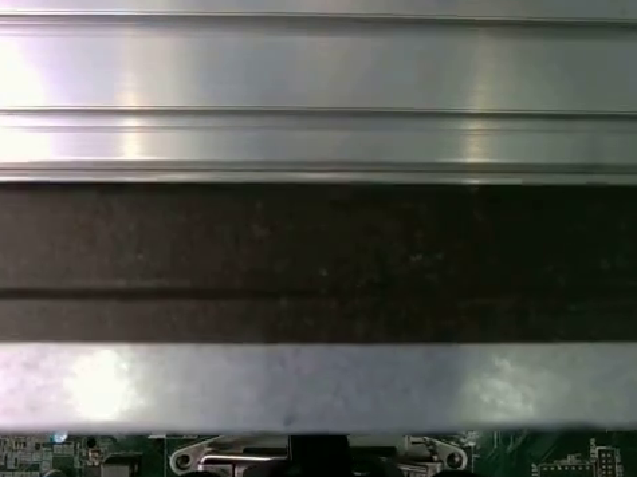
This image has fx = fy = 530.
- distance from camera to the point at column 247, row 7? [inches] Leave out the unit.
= 8.3
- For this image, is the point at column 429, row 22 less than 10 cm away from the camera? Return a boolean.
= false
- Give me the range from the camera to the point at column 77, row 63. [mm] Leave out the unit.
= 207
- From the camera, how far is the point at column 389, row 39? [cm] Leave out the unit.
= 21.7
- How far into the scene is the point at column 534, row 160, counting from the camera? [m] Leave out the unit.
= 0.223
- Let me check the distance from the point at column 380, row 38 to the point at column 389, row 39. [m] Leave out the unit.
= 0.004
